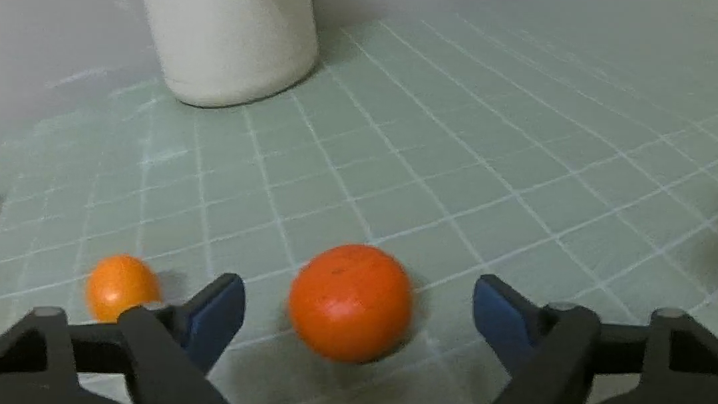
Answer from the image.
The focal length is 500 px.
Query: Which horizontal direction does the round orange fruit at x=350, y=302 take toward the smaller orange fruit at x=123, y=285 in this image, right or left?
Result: Left
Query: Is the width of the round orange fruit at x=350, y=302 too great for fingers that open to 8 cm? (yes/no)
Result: No
